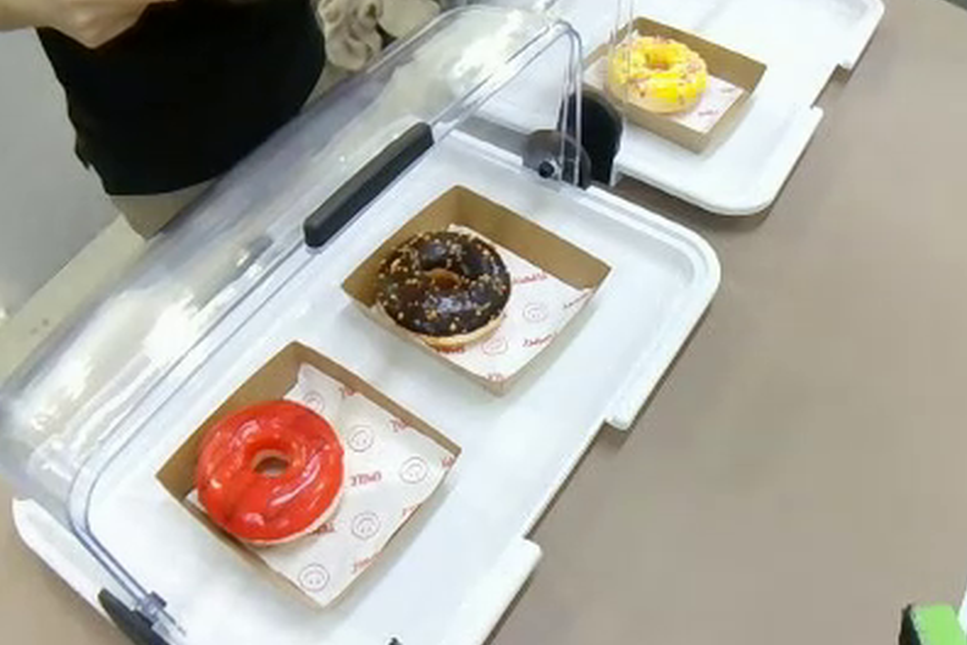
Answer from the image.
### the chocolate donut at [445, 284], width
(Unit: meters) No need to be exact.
0.09

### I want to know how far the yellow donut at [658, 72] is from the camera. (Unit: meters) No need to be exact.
0.76

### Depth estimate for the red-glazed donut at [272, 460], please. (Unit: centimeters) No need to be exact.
51

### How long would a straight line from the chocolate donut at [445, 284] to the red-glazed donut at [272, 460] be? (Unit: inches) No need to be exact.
7

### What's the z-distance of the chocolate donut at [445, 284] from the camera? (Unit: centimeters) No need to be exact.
60

